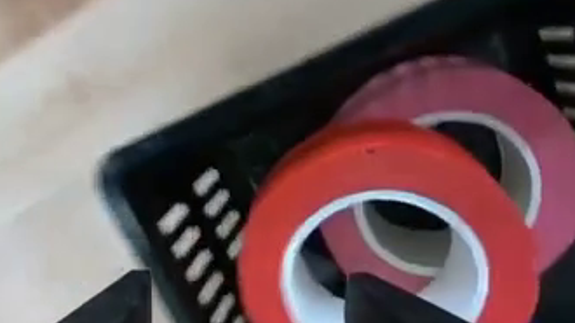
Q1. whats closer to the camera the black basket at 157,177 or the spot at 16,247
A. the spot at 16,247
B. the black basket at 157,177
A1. B

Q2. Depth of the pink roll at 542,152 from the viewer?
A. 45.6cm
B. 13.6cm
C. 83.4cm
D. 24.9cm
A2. B

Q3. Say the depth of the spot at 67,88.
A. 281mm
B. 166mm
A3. B

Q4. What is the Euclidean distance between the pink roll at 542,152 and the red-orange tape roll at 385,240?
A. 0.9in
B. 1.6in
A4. B

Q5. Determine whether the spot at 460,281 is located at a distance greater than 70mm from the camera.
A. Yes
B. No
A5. A

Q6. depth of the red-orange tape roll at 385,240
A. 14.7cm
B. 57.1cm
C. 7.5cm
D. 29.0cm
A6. A

